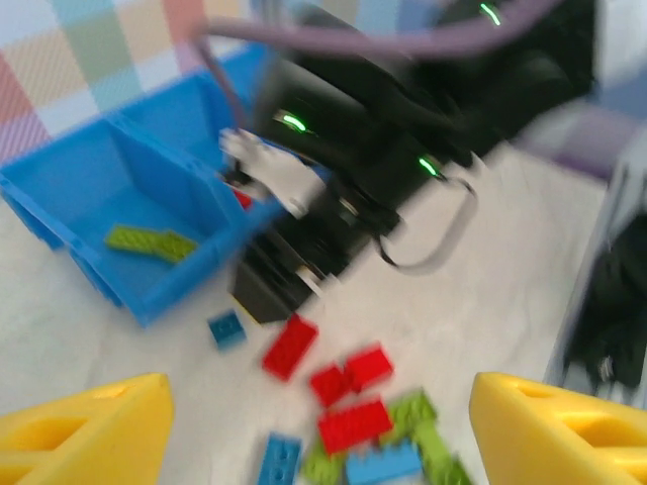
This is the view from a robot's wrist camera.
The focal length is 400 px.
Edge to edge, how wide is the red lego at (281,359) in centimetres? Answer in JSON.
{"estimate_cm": 3.2}
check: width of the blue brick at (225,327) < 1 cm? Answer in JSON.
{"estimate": false}
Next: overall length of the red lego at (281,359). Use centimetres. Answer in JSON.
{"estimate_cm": 6.4}
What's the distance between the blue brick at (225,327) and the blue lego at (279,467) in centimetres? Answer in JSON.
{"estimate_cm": 14.7}
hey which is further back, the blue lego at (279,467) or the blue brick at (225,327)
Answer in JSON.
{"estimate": "blue brick"}
